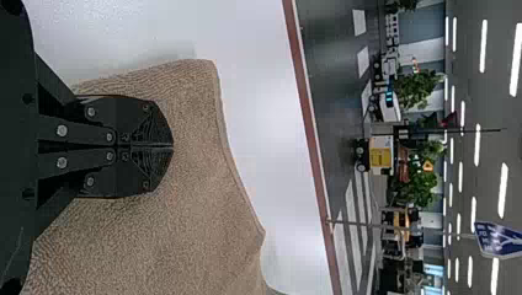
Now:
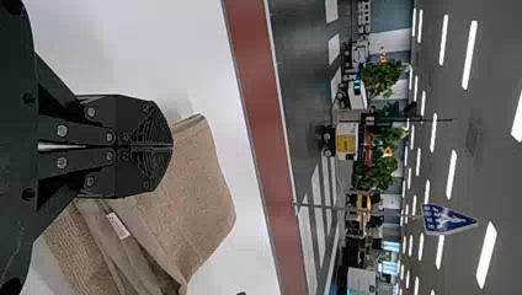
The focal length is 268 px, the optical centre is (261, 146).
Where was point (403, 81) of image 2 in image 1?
[438, 92]
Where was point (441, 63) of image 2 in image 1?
[482, 70]
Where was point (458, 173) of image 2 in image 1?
[511, 189]
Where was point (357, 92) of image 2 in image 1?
[390, 105]
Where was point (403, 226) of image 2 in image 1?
[446, 248]
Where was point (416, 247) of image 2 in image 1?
[464, 272]
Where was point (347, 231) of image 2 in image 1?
[384, 252]
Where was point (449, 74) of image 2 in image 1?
[493, 81]
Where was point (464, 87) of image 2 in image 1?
[513, 94]
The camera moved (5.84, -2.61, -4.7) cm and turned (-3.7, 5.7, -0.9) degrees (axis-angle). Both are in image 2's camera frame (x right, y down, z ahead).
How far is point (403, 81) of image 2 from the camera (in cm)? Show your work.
Same point in image 1: (438, 92)
Lens distortion: small
With the camera's turn undone = (438, 92) rotated by (3.7, -5.7, 0.9) degrees = (405, 80)
Parallax in x = 405 - 403 = 2 px, too small to triangulate
Estimated depth ≈ 805.8 cm
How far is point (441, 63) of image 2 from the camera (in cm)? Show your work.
Same point in image 1: (482, 70)
Lens distortion: small
With the camera's turn undone = (482, 70) rotated by (3.7, -5.7, 0.9) degrees = (445, 60)
Parallax in x = 445 - 441 = 4 px, too small to triangulate
Estimated depth ≈ 657.7 cm
